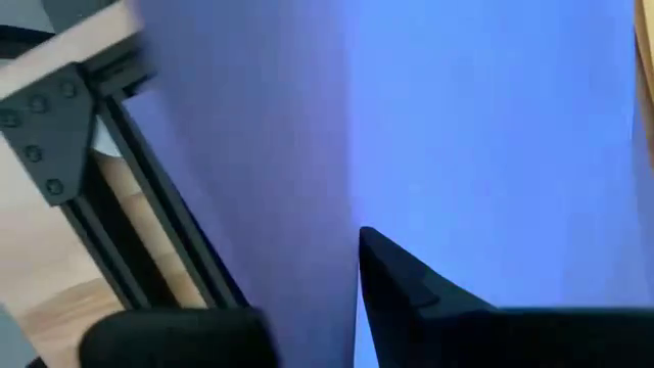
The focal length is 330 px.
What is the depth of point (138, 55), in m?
0.194
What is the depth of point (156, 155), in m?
0.212
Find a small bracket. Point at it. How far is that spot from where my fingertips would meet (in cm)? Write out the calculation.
Where the fingertips would meet: pixel (360, 244), depth ~ 11.0 cm
Small bracket: pixel (46, 111), depth ~ 19.2 cm
Forward = object depth - fingertip depth = 19.2 - 11.0 = 8.2 cm
Right of the fingertips ~ -17.7 cm
Down from the fingertips ~ -6.3 cm
Distance = sqrt(forward**2 + right**2 + down**2) = sqrt(8.2**2 + (-17.7)**2 + (-6.3)**2) = 20.5 cm
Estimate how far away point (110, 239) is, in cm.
21.9
